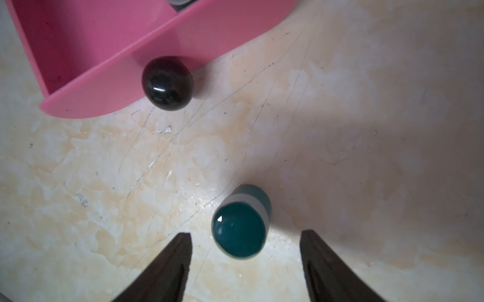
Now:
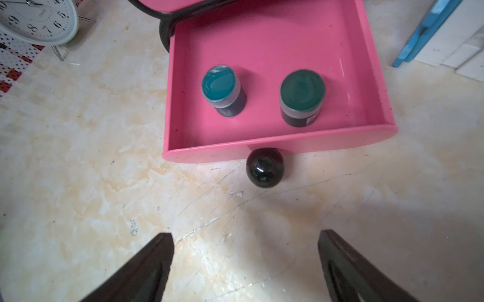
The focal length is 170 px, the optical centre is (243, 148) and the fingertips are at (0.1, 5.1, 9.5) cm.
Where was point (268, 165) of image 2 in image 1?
[167, 81]
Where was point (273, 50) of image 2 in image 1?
out of view
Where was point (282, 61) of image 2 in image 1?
out of view
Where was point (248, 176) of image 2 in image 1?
[153, 102]
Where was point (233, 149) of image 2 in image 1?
[130, 76]
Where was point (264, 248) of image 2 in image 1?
[205, 172]
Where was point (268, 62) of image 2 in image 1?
out of view
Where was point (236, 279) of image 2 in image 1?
[189, 208]
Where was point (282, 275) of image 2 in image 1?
[227, 189]
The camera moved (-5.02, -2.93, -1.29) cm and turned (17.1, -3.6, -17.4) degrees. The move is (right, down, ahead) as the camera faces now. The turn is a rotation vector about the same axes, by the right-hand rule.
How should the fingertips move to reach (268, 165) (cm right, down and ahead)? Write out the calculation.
Same point in image 1: (167, 81)
Lens distortion: small
Corrected for the turn = (167, 81) rotated by (-17.1, 3.6, 17.4) degrees = (199, 119)
Shift in x = 199 − 268 = -69 px
Pixels from centre = 199 − 243 = -44 px
Depth = (focal length × move right − pixels from centre × move ahead) ÷ shift = (170 × (-5.02) − (-44) × (-1.29)) ÷ (-69) = (-853.4 − 56.76) ÷ (-69) = -910.16 ÷ (-69) = 13.2 cm
Right of the camera = (x − centre x) × depth ÷ focal length = (268 − 243) × 13.2 ÷ 170 = 1.9 cm
Down from the camera = (y − centre y) × depth ÷ focal length = (165 − 148) × 13.2 ÷ 170 = 1.3 cm
Offset = (right, down, depth) − fingertips = (1.9, 1.3, 13.2) − (0.1, 5.1, 9.5) = (1.8, -3.8, 3.7) cm
Would the fingertips close on that exact spot? no
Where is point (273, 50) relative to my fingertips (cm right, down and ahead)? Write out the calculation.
Same point in image 1: out of view, so can't triangulate
Estimated depth ≈ 18.0 cm
Right of the camera ≈ 3.2 cm
Down from the camera ≈ -9.7 cm
Offset = (right, down, depth) − fingertips = (3.2, -9.7, 18.0) − (0.1, 5.1, 9.5) = (3.1, -14.8, 8.5) cm
Would the fingertips close on that exact spot? no
